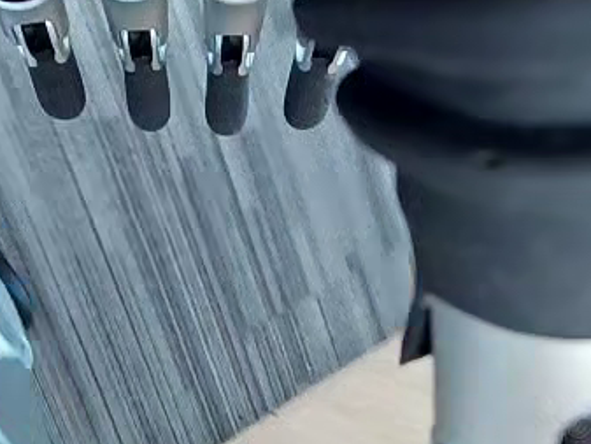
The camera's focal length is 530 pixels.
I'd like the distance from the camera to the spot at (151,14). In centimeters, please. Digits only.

14.2

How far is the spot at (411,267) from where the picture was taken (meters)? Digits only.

0.865

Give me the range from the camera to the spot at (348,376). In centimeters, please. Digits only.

72.2

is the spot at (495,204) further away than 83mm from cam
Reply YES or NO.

NO

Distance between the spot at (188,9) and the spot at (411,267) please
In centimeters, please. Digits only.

50.4

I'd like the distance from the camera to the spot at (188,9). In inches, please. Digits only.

25.7

